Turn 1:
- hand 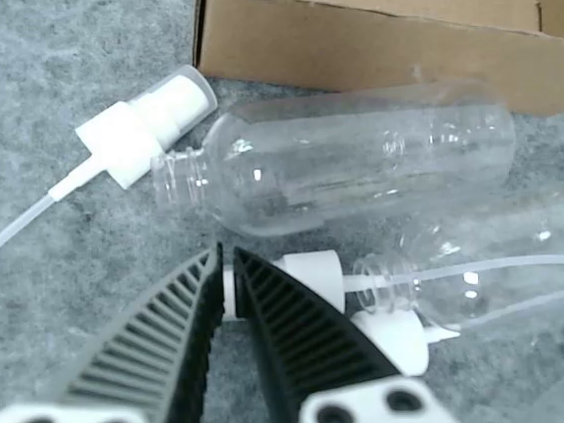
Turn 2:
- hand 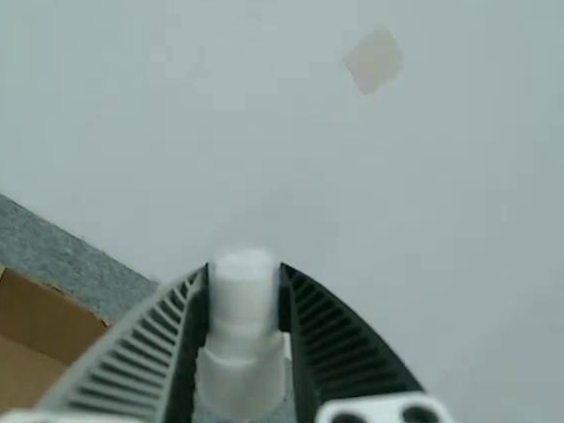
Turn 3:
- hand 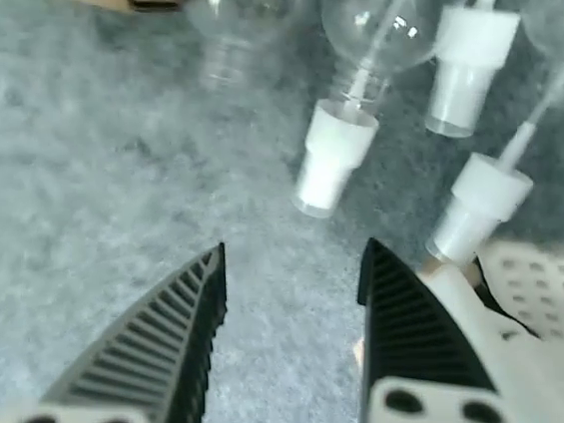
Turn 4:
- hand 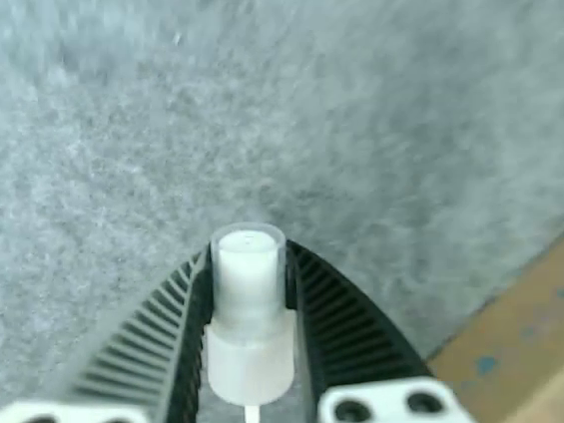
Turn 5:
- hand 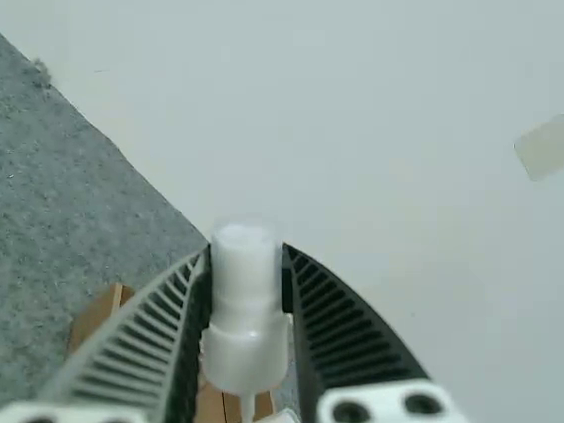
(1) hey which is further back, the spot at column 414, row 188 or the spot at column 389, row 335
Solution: the spot at column 414, row 188
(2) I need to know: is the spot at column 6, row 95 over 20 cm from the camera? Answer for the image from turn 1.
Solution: no
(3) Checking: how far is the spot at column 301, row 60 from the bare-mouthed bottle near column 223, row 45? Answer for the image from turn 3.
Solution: 2.8 cm
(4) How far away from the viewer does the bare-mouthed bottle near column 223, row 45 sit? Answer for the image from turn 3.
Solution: 15.7 cm
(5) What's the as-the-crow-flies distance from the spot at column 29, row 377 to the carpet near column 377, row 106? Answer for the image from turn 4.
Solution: 18.2 cm
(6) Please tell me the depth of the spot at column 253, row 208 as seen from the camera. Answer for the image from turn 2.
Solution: 55.6 cm
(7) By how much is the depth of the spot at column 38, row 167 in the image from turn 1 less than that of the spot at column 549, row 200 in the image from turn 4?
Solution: 5.9 cm
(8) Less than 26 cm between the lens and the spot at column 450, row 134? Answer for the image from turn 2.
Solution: no
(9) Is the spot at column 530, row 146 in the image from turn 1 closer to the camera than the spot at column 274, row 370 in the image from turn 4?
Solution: no
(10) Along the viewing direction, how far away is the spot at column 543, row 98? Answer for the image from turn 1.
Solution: 17.7 cm
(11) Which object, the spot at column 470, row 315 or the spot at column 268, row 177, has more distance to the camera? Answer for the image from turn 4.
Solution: the spot at column 470, row 315
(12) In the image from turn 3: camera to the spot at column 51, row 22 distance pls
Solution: 15.3 cm
